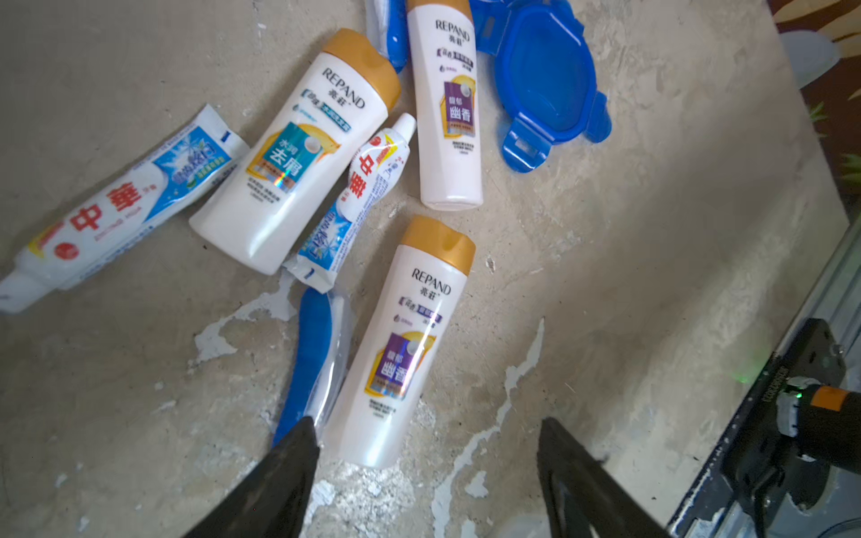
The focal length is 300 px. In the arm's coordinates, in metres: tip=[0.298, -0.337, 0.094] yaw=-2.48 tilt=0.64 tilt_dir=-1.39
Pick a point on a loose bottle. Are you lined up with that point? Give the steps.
Loose bottle: at (400, 344)
Where the gripper would land, going straight down: (391, 388)
Error right in the image ≈ 0.004 m
Error up in the image ≈ 0.018 m
Image right, in the arm's axes = (cos(yaw), sin(yaw)) = (cos(-2.48), sin(-2.48)) = (-0.789, -0.614)
Image up, in the arm's axes = (-sin(yaw), cos(yaw)) = (0.614, -0.789)
Move = error right · image right + error up · image up = 0.004 · (-0.789, -0.614) + 0.018 · (0.614, -0.789) = (0.008, -0.017) m
Target = tip + move = (0.298, -0.337) + (0.008, -0.017) = (0.306, -0.354) m
Length of the move = √(0.008² + (-0.017)²) = 0.019 m
Lined up (within 0.02 m)? 0.019 < 0.02, so yes
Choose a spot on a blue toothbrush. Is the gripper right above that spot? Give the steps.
Blue toothbrush: at (310, 358)
Where the gripper would land, going straight down: (391, 388)
Error right in the image ≈ -0.037 m
Error up in the image ≈ 0.014 m
Image right, in the arm's axes = (cos(yaw), sin(yaw)) = (cos(-2.48), sin(-2.48)) = (-0.789, -0.614)
Image up, in the arm's axes = (-sin(yaw), cos(yaw)) = (0.614, -0.789)
Move = error right · image right + error up · image up = -0.037 · (-0.789, -0.614) + 0.014 · (0.614, -0.789) = (0.038, 0.012) m
Target = tip + move = (0.298, -0.337) + (0.038, 0.012) = (0.336, -0.325) m
Length of the move = √(0.038² + 0.012²) = 0.040 m
Lined up (within 0.02 m)? 0.040 ≥ 0.02, so no
